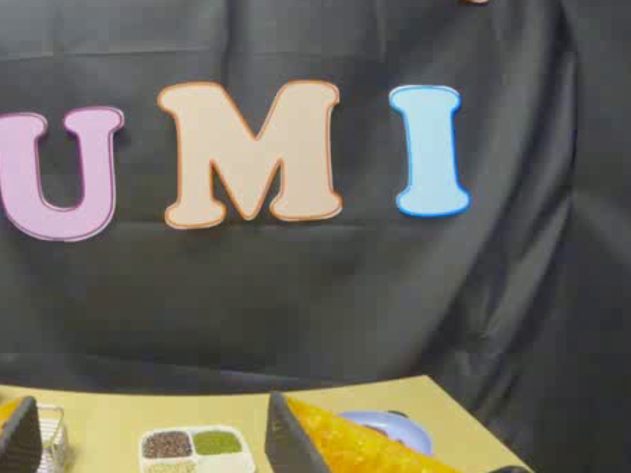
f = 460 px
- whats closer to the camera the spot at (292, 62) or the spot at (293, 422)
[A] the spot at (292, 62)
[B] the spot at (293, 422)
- B
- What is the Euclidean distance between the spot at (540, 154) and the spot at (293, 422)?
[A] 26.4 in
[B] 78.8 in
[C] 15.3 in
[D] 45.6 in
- D
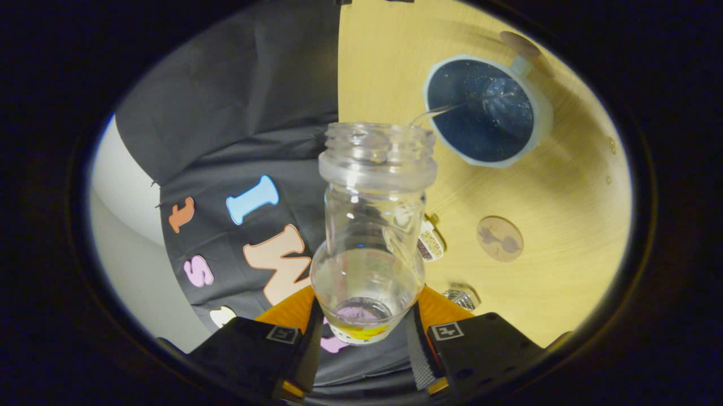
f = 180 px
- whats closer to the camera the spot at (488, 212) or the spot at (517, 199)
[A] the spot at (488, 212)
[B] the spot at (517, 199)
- B
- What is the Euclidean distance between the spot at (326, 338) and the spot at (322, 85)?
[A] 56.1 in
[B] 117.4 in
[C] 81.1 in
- A
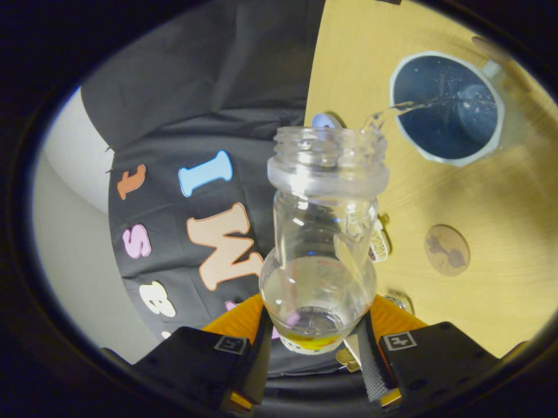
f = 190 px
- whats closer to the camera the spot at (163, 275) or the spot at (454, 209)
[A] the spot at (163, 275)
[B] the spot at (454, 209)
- B
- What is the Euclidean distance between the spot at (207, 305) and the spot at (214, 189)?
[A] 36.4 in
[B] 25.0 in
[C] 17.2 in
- B
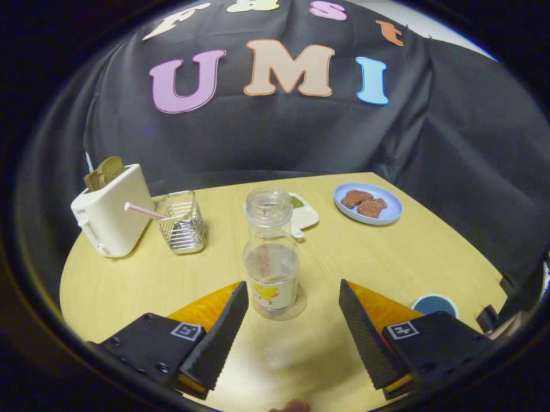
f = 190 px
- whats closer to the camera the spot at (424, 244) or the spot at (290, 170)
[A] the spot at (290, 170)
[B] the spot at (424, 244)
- B
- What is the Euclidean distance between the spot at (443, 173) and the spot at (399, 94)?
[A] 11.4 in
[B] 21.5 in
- B
